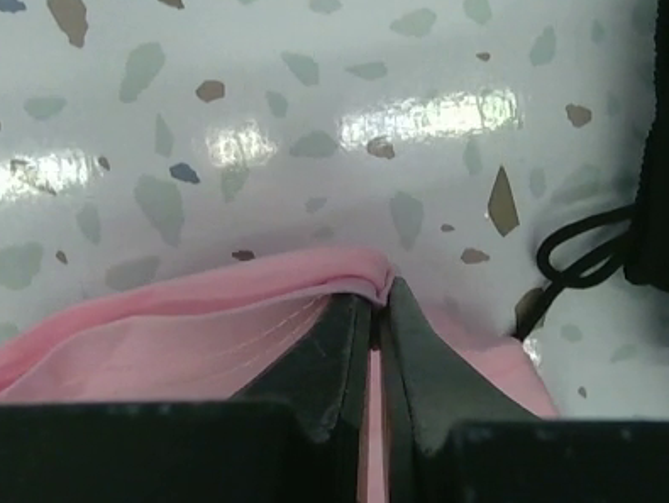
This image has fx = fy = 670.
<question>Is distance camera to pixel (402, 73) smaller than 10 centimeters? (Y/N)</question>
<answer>N</answer>
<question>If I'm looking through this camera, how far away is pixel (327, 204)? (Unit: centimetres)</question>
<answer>about 25.4 centimeters</answer>
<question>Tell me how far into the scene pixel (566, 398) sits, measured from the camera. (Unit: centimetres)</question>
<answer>about 27.4 centimeters</answer>
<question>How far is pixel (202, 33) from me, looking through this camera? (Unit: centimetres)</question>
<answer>about 24.1 centimeters</answer>
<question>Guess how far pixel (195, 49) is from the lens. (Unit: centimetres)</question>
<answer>about 24.2 centimeters</answer>
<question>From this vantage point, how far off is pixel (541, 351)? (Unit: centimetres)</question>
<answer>about 27.0 centimeters</answer>
